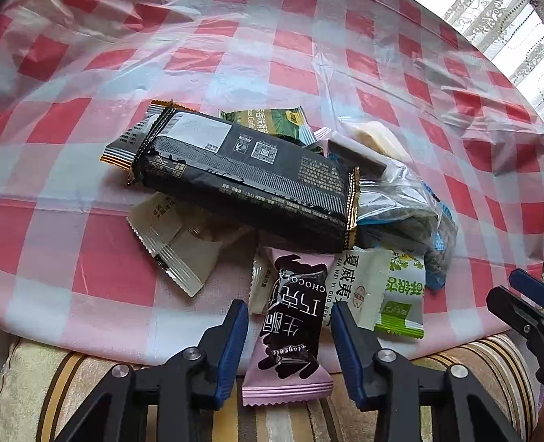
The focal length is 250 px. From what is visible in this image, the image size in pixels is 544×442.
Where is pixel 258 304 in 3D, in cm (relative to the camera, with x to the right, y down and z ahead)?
(-0.7, 4.3, 12.4)

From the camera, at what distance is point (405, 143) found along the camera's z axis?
254 mm

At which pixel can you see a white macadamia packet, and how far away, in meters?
(360, 287), 0.134 meters

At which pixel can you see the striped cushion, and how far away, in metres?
(285,441), 0.074 metres

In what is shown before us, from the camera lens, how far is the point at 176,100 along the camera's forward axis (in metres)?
0.192

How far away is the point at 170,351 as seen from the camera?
0.112m

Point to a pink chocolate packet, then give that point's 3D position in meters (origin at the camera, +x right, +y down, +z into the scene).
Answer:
[289, 335], at (0.007, 0.049, 0.098)

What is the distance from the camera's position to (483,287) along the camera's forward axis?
0.196 metres

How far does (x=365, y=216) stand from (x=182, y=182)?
0.103 metres

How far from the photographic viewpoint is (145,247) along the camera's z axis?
13.4 cm

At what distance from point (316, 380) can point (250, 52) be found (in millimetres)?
324

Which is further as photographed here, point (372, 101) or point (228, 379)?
point (372, 101)

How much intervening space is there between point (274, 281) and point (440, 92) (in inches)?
18.13

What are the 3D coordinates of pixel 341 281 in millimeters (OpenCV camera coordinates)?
(38, 32, 131)

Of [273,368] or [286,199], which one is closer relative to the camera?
[273,368]

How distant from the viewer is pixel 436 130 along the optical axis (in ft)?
1.003

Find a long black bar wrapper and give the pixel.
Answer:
(248, 180)

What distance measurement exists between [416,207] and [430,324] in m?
0.094

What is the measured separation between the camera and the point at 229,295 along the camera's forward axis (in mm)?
136

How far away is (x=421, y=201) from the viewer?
15.2cm

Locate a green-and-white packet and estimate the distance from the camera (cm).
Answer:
(405, 303), 14.0 cm

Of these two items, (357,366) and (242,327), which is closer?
(357,366)

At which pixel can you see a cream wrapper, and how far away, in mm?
(179, 245), 131 mm
